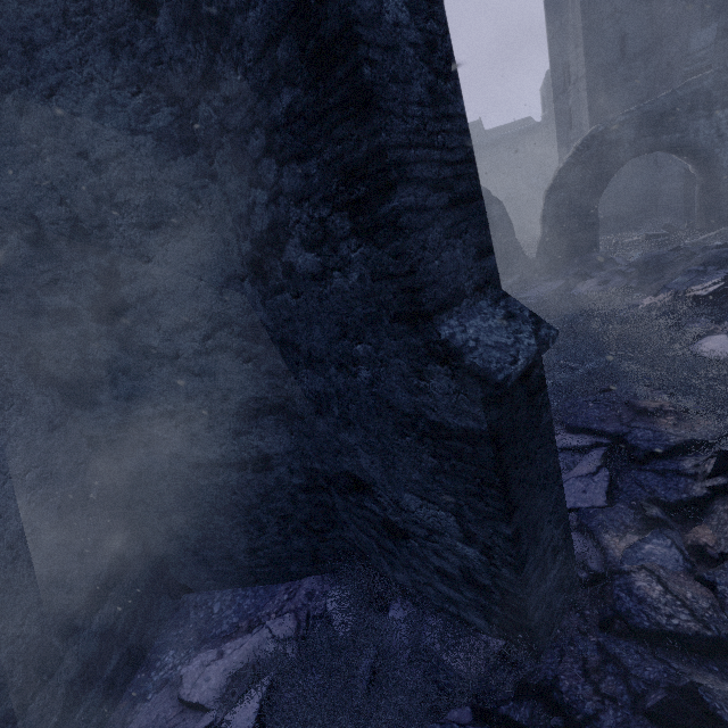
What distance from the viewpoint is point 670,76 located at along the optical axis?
13469 mm

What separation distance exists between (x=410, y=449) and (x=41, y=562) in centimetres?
282

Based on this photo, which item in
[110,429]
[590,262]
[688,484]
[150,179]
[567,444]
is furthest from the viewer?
[590,262]

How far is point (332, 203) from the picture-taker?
1.69 m

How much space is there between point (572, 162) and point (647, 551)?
11382 millimetres

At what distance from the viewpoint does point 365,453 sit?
7.68 ft

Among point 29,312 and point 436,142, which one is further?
point 29,312

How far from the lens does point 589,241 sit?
436 inches

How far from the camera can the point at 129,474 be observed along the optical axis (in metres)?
3.28

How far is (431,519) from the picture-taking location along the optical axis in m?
2.15

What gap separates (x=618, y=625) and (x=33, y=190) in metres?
4.54

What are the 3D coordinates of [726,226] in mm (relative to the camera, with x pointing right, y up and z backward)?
(9976, 3774, -10023)

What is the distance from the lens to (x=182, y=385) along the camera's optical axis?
289 centimetres

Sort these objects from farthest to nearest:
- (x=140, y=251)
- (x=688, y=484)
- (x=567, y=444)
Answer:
(x=567, y=444) > (x=688, y=484) > (x=140, y=251)

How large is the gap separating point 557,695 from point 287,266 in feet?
8.68

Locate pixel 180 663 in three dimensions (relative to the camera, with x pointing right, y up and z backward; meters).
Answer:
(-1.55, -2.52, -3.06)

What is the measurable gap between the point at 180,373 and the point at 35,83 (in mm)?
1996

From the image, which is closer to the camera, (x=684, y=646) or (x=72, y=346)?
(x=684, y=646)

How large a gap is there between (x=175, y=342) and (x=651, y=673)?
3.44m

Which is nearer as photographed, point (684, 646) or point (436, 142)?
point (436, 142)

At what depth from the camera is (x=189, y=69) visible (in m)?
2.01

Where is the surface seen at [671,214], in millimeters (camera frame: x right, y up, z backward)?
(12647, 6148, -14961)

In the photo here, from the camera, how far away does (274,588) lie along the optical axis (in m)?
3.52
